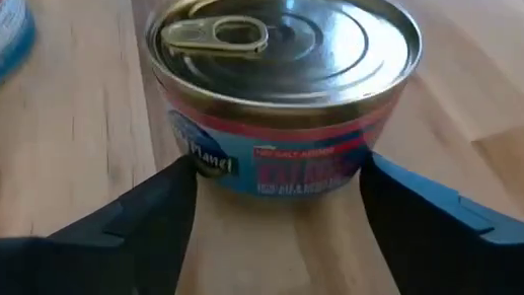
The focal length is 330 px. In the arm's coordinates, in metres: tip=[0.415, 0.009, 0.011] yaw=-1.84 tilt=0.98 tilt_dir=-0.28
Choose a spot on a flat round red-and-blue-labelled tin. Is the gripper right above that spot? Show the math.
Flat round red-and-blue-labelled tin: pixel (283, 82)
Going straight down, the gripper lands at: (283, 169)
Offset right in the picture ≈ -0.002 m
Offset up in the picture ≈ 0.011 m
Picture right, in the arm's axes = (cos(yaw), sin(yaw)) = (cos(-1.84), sin(-1.84)) = (-0.266, -0.964)
Picture up, in the arm's axes = (-sin(yaw), cos(yaw)) = (0.964, -0.266)
Move = offset right · picture right + offset up · picture up = -0.002 · (-0.266, -0.964) + 0.011 · (0.964, -0.266) = (0.011, -0.001) m
New position = tip + move = (0.415, 0.009) + (0.011, -0.001) = (0.426, 0.008) m
Distance to move = √(0.011² + (-0.001)²) = 0.011 m
Lined up (within 0.02 m)? 0.011 < 0.02, so yes
